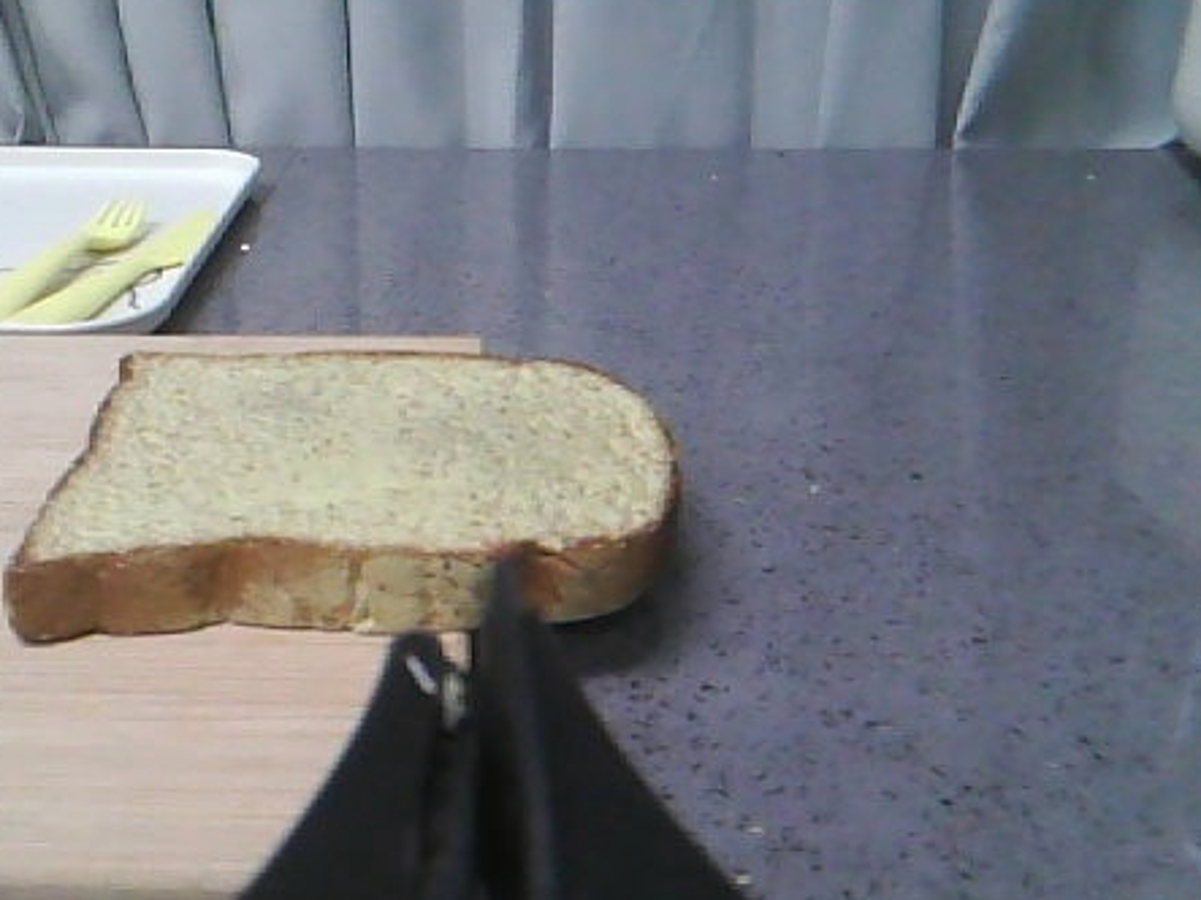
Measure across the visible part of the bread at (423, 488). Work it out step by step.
Real size ≈ 14.0 cm
Endpoints: (50, 497), (676, 482)
Size in pixels = sqrt((676 - 50)^2 + (497 - 482)^2) = 626 px
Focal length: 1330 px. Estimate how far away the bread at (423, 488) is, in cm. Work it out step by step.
Distance = focal length * real size / size in pixels = 1330 * 14.0 / 626 = 29.7 cm
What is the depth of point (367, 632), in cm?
27.7
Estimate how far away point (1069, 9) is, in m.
0.723
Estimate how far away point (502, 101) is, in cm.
76.9
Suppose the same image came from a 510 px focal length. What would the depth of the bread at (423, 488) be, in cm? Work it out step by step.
Distance = focal length * real size / size in pixels = 510 * 14.0 / 626 = 11.4 cm
